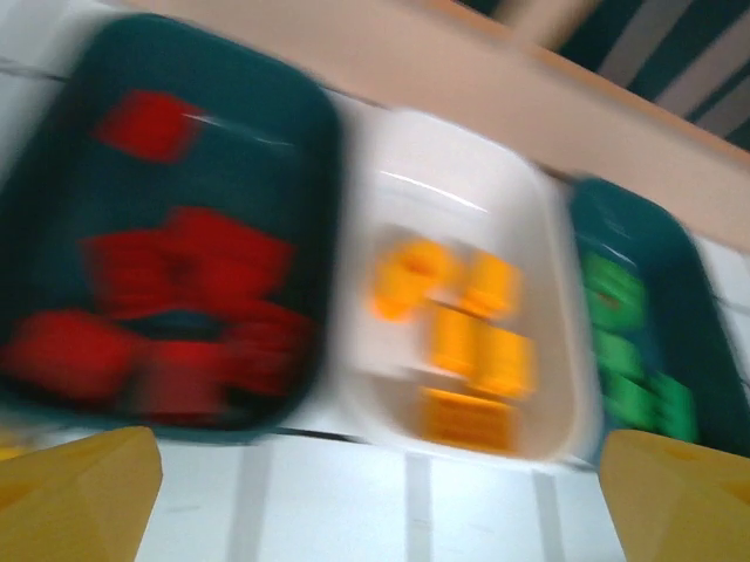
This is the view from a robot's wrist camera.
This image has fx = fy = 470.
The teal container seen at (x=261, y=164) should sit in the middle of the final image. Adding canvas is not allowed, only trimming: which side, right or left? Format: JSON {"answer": "right"}
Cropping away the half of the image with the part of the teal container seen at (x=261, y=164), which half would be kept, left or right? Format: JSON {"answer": "right"}
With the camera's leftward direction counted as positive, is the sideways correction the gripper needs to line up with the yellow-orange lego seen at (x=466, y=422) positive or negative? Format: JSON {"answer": "negative"}
